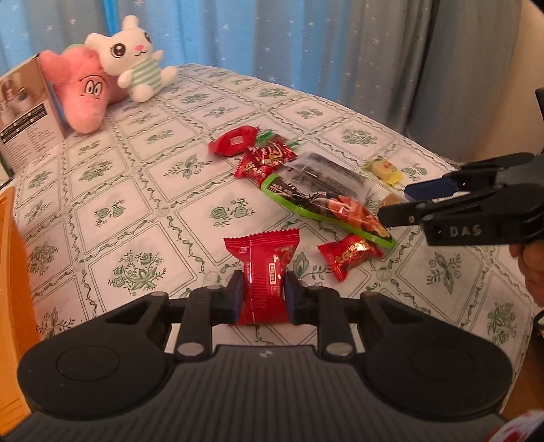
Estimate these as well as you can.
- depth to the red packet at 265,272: 14.1cm
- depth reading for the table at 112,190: 25.0cm
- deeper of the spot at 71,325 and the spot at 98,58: the spot at 98,58
